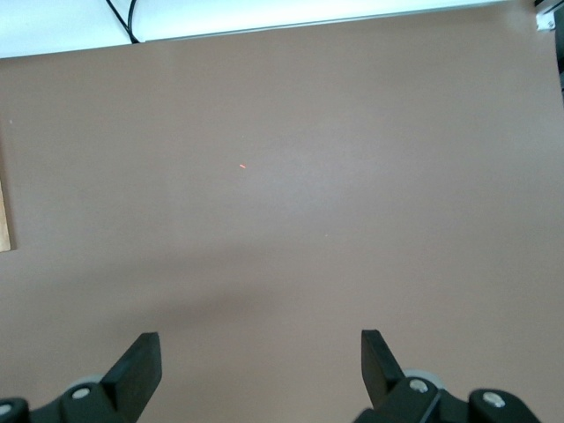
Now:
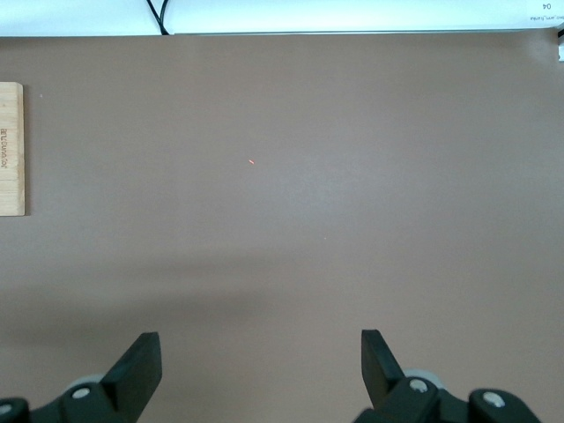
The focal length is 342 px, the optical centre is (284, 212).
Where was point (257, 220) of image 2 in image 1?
[256, 225]
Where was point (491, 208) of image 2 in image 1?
[486, 185]
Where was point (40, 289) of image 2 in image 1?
[39, 324]
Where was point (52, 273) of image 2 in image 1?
[49, 306]
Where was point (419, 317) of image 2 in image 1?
[428, 302]
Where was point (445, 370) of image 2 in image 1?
[458, 350]
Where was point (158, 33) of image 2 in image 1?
[127, 42]
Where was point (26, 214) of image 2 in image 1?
[13, 248]
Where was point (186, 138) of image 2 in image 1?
[171, 150]
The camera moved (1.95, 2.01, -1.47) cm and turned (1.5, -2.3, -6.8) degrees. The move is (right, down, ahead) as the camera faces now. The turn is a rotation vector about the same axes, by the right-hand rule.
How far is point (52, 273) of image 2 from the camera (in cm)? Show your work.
In image 1: (49, 306)
Lens distortion: small
Corrected for the turn = (49, 306) rotated by (-1.5, 2.3, 6.8) degrees = (58, 286)
Disparity in y = 286 - 273 = 13 px
Pixels from centre = 286 - 212 = 74 px
Depth = (focal length × move down - pixels from centre × move ahead) / disparity = (342 × 2.01 - 74 × (-1.47)) / 13 = (687.42 - (-108.78)) / 13 = 796.2 / 13 = 61.2 cm
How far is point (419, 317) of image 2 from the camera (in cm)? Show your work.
In image 1: (428, 302)
Lens distortion: small
Corrected for the turn = (428, 302) rotated by (-1.5, 2.3, 6.8) degrees = (433, 331)
Disparity in x = 433 - 419 = 14 px
Pixels from centre = 433 - 284 = 149 px
Depth = (focal length × move right - pixels from centre × move ahead) / disparity = (342 × 1.95 - 149 × (-1.47)) / 14 = (666.9 - (-219.03)) / 14 = 885.93 / 14 = 63.3 cm
